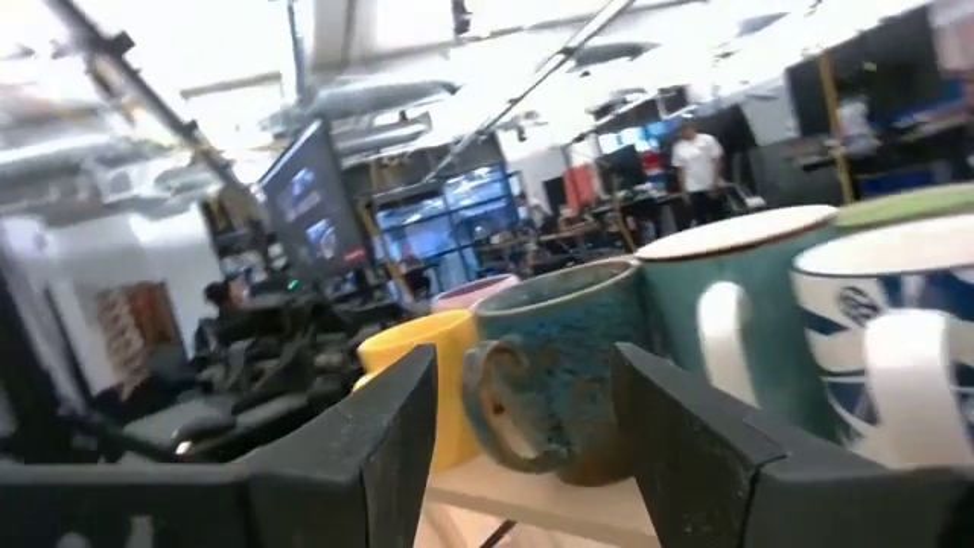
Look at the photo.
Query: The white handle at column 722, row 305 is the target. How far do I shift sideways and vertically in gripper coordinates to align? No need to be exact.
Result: Right: 9 cm, then down: 3 cm
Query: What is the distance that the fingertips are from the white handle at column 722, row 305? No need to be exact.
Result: 13 cm
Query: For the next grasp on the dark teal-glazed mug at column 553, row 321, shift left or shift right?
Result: Right
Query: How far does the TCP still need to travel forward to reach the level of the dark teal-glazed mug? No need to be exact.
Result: 13 cm
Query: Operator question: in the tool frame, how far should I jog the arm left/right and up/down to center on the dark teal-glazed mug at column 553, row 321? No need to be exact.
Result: Right: 2 cm, then down: 5 cm
